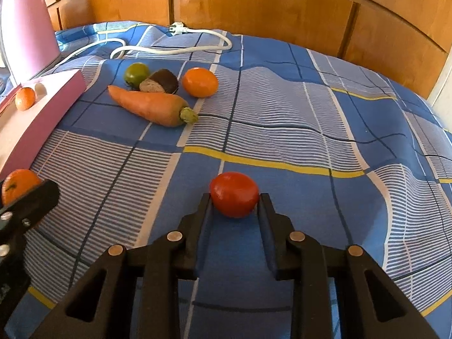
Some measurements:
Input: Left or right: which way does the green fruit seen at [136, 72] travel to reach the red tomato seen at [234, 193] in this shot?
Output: right
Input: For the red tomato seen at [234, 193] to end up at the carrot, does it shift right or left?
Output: left
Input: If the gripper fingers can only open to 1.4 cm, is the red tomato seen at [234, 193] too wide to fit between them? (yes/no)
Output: yes
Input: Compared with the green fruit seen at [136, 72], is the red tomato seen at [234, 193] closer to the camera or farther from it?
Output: closer
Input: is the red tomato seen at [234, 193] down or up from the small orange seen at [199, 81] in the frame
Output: down
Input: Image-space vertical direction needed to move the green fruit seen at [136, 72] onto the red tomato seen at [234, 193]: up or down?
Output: down
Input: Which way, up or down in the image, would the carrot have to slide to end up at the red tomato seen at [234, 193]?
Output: down
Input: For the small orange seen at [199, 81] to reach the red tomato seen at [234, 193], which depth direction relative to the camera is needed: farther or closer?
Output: closer
